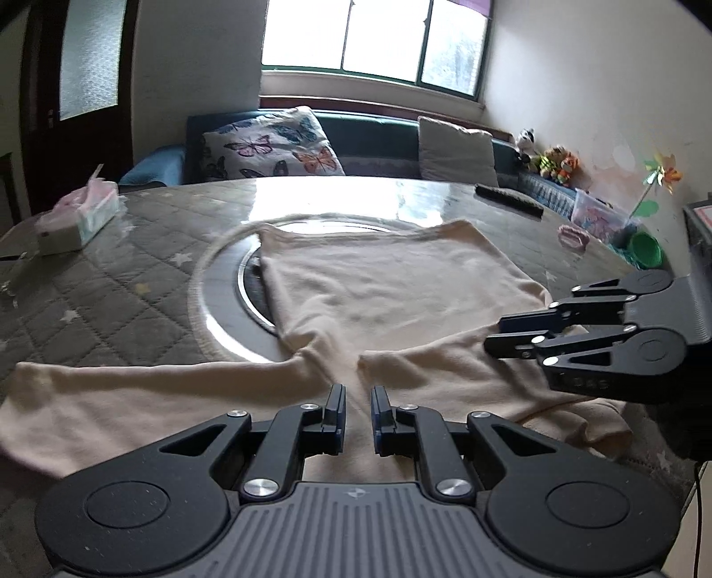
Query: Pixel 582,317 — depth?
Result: Depth: 0.21 metres.
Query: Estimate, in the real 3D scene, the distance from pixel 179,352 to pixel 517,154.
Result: Best guess: 2.72 metres.
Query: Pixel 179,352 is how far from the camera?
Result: 0.21 metres or so.
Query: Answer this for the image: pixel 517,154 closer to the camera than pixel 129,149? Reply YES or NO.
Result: NO
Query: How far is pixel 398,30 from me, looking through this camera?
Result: That's 2.09 metres.
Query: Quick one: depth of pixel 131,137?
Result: Pixel 131,137 sits about 1.41 metres away.
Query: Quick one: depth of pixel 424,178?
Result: Roughly 1.95 metres.
